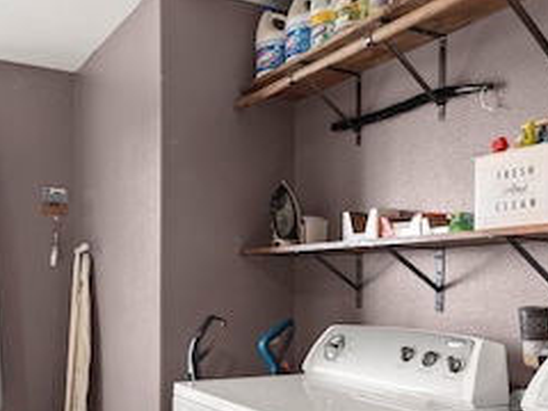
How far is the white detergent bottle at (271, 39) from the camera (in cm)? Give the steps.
Endpoints: (269, 8), (266, 73)
Physical span ≈ 26.2 cm
Apparent span = √((269 − 266)² + (73 − 8)²) = 65 px
Focal length ≈ 640 px
Depth = focal length × physical span / apparent span = 640 × 26.2 / 65 = 258.0 cm
